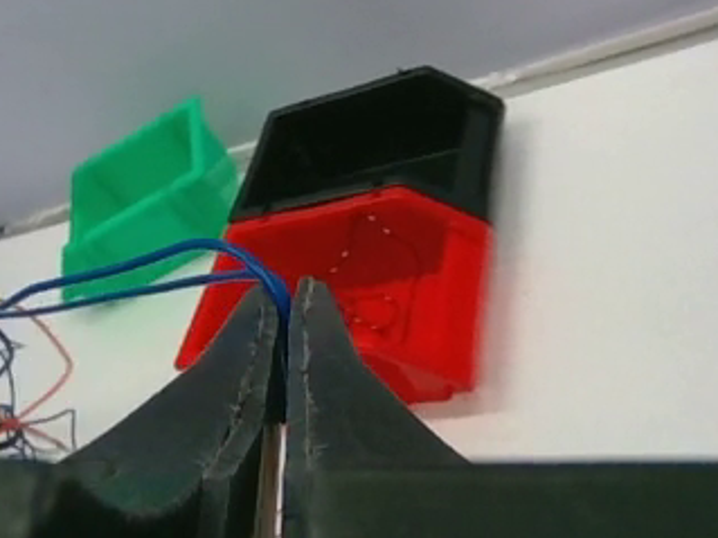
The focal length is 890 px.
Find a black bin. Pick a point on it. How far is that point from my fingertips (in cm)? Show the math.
Where the fingertips would meet: pixel (290, 305), depth: about 14.9 cm
Black bin: pixel (419, 129), depth: about 67.4 cm
Forward = object depth - fingertip depth = 67.4 - 14.9 = 52.5 cm
Right of the fingertips: about 7.9 cm
Down from the fingertips: about -6.5 cm
Total distance = sqrt(forward^2 + right^2 + down^2) = sqrt(52.5^2 + 7.9^2 + (-6.5)^2) = 53.5 cm
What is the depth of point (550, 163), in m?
0.623
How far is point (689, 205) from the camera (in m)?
0.537
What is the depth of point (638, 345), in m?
0.489
